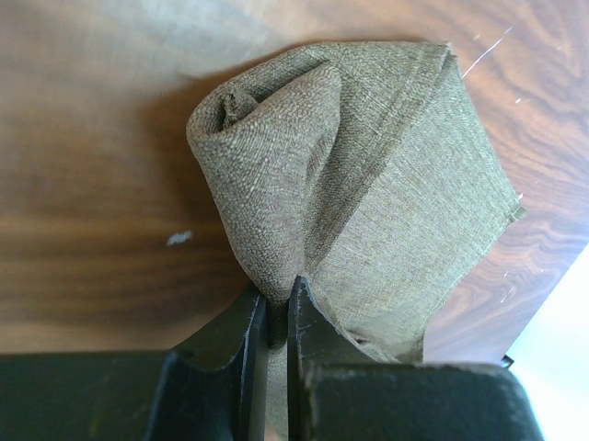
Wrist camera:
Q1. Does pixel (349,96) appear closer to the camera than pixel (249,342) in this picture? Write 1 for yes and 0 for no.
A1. 0

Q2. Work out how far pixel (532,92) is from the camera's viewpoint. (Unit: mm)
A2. About 216 millimetres

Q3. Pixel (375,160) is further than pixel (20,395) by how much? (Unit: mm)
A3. About 124 millimetres

